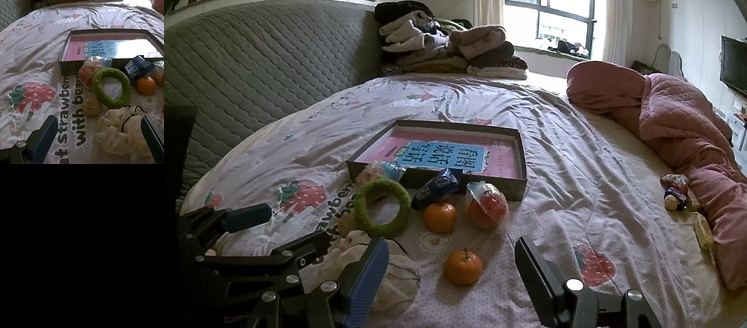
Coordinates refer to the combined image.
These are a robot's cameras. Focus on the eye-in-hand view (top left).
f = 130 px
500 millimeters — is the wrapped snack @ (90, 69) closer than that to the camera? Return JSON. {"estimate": true}
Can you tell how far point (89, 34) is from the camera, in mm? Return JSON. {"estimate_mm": 477}
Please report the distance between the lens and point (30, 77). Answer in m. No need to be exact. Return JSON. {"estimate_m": 0.32}
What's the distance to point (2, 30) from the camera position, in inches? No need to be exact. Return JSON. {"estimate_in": 31}
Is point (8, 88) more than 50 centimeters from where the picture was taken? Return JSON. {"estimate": false}
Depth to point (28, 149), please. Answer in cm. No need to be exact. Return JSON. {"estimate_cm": 7}
